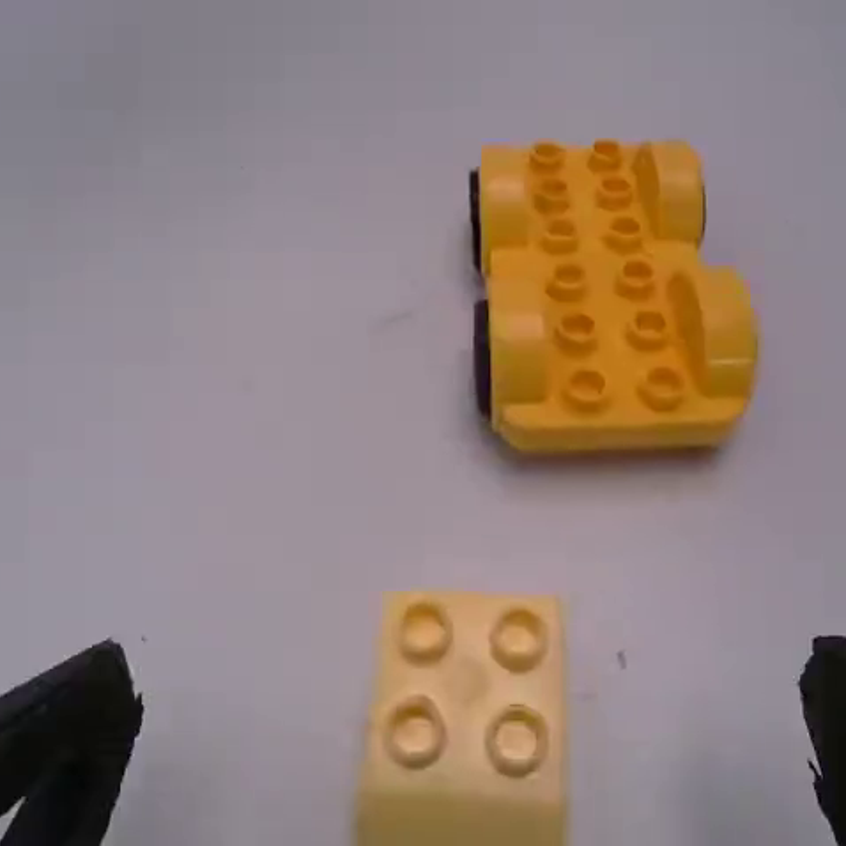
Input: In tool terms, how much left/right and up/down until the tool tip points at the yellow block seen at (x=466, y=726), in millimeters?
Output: 1mm to the left, then 16mm down
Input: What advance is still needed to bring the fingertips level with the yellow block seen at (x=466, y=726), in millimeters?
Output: 6mm
